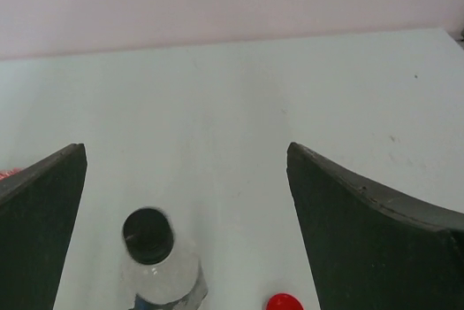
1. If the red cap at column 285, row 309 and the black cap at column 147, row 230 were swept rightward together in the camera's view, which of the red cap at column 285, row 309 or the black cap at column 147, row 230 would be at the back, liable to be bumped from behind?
the black cap
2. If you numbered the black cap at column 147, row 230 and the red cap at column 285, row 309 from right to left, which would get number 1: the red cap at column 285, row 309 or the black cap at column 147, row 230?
the red cap
